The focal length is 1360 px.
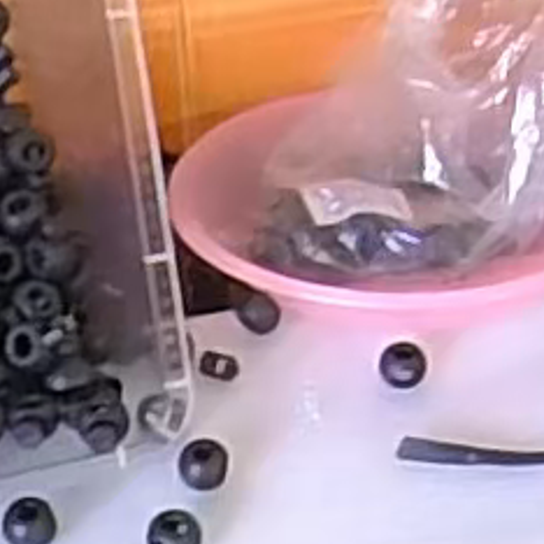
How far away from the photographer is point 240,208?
58.5 cm

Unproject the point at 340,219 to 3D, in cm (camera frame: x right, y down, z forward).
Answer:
(2.8, -2.1, 56.2)

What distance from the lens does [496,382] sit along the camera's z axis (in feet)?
1.66

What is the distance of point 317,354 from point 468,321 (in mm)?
62

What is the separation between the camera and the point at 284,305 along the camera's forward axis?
543mm

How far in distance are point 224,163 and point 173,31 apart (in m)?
0.07

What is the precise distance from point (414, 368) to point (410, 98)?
0.15 m

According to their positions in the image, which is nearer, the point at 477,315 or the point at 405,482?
the point at 405,482

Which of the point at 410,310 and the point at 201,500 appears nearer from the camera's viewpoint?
the point at 201,500

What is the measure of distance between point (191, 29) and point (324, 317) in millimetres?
165

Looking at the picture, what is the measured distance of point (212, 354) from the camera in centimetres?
51.9

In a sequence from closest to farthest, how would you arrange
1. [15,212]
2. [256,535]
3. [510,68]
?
[256,535]
[15,212]
[510,68]

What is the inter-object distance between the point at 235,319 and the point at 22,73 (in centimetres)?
12.9

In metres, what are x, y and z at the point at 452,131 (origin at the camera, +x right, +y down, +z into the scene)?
(0.078, -0.060, 0.587)

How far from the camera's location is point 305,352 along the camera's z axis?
1.711ft

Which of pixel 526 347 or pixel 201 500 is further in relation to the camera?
pixel 526 347

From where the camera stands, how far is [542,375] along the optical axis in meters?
0.51

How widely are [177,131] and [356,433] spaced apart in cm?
21.9

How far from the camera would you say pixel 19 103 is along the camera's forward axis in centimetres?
54.8

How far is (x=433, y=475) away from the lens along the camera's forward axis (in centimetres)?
46.7

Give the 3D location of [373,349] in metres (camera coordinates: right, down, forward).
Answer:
(0.039, 0.030, 0.519)

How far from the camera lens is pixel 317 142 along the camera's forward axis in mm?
609

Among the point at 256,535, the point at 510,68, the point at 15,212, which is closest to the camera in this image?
the point at 256,535
